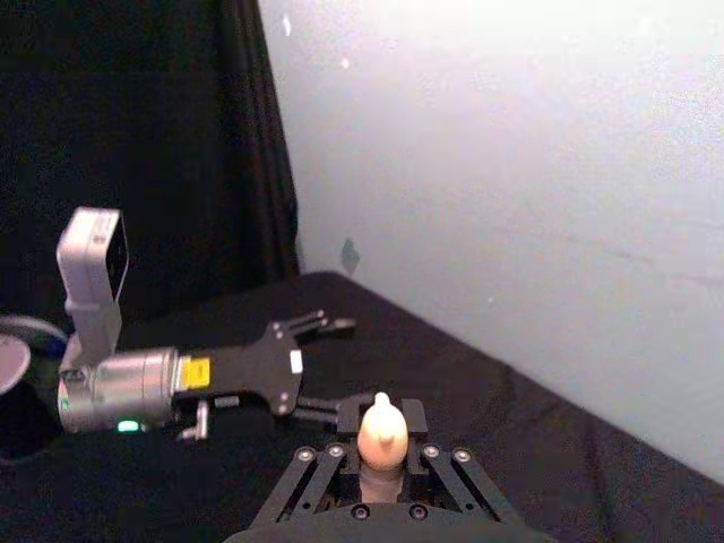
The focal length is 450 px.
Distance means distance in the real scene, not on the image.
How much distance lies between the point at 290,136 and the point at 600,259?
654mm

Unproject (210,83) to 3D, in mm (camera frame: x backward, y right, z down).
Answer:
(-854, -286, -364)

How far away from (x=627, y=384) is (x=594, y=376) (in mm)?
33

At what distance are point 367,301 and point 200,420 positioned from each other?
0.446 metres

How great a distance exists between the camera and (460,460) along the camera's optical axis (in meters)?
0.130

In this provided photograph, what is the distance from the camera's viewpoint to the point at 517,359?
0.537m

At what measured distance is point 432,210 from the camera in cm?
59.4

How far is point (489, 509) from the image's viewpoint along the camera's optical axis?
11.4 centimetres

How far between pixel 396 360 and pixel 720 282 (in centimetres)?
34.6

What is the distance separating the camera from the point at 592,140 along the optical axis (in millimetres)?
389

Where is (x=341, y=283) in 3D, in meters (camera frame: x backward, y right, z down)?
(-0.825, -0.034, 0.021)

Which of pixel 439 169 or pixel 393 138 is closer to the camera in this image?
pixel 439 169

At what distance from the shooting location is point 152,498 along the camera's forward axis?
39.8cm

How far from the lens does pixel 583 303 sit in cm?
44.1

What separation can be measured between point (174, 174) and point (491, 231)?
0.629 meters

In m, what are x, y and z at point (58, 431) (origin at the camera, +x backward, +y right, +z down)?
(-0.329, -0.224, 0.119)

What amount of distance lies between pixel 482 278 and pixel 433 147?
0.574 ft

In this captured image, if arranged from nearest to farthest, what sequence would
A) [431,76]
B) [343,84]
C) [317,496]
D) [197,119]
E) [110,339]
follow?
[317,496] < [110,339] < [431,76] < [343,84] < [197,119]

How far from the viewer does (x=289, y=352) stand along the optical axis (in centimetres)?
35.8

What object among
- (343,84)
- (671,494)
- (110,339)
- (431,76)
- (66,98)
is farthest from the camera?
(66,98)

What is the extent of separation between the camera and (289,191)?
0.941 metres
